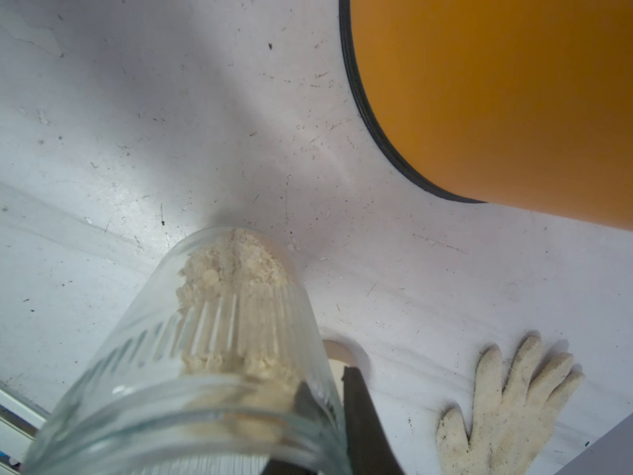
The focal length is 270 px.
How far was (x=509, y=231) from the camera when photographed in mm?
222

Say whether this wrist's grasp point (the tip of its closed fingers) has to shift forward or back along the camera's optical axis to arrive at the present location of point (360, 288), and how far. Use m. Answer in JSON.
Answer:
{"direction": "forward", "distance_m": 0.119}

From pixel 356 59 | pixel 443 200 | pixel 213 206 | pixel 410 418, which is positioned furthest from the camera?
pixel 410 418

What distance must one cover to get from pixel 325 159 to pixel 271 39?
0.07m

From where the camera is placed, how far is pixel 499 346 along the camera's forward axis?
0.25 meters

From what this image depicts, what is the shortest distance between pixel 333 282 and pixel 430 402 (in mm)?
162

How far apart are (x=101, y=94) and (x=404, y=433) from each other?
352 mm

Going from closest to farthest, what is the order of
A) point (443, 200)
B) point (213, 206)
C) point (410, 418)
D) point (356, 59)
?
point (356, 59) < point (213, 206) < point (443, 200) < point (410, 418)

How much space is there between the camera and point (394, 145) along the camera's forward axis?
0.17 metres

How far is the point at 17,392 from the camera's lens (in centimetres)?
19.8

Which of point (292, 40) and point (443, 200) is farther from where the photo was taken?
point (443, 200)

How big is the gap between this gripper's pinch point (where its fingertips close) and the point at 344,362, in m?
0.12

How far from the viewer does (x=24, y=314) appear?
18.4 centimetres

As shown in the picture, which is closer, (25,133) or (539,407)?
(25,133)

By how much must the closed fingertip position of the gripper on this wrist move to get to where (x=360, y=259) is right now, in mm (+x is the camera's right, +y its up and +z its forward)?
(30, 33, 112)

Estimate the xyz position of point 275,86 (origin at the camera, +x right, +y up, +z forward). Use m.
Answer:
(-0.026, 0.089, 0.168)

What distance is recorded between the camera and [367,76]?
0.503ft

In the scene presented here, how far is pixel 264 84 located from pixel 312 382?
0.526ft

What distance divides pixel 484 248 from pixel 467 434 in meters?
0.19

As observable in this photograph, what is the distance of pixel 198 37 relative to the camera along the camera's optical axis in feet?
0.51

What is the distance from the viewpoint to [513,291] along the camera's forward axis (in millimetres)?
239

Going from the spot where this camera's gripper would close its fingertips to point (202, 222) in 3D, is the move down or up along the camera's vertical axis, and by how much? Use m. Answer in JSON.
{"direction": "up", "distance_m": 0.059}

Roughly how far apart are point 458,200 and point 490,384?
0.599 ft

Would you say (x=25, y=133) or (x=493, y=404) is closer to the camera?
(x=25, y=133)

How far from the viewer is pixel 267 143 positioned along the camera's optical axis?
177 millimetres

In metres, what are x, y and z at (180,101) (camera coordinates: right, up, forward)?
(-0.082, 0.077, 0.164)

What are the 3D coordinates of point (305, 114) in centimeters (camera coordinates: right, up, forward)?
(-0.7, 7.6, 17.5)
